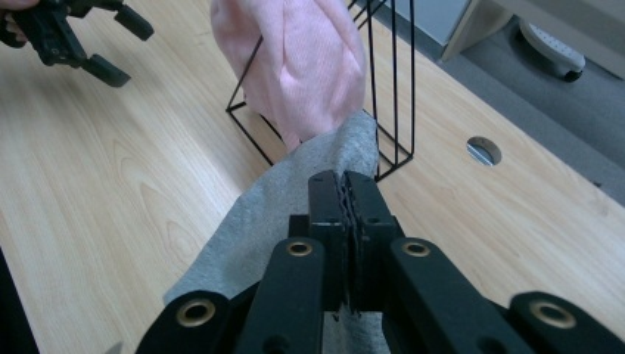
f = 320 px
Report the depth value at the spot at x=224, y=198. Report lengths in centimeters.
34.8 cm
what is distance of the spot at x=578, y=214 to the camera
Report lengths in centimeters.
39.8 cm
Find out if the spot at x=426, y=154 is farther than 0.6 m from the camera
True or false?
false
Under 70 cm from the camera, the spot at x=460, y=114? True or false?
true
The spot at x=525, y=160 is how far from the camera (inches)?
17.2 in
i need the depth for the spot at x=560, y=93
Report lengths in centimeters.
148.4 cm
